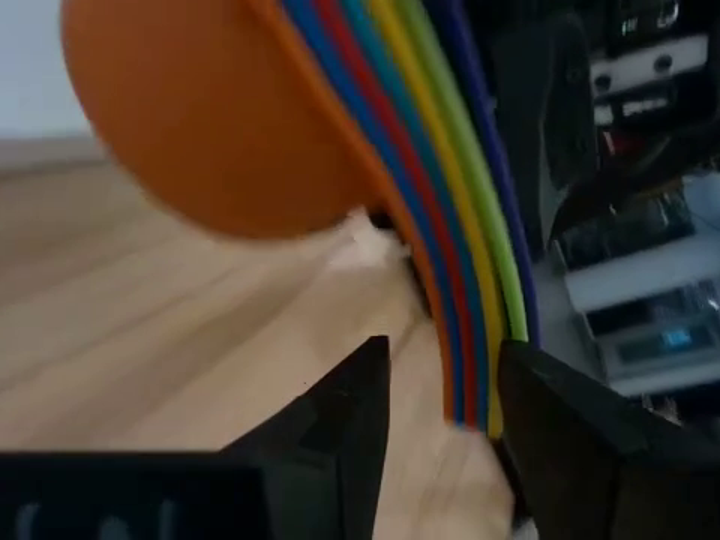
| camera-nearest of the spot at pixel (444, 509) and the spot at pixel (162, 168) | the spot at pixel (162, 168) |
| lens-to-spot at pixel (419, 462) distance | 495 mm |
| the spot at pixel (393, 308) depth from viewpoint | 568 mm |
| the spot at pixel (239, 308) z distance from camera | 361 mm |
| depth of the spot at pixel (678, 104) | 172 mm |
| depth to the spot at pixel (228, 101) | 101 mm |
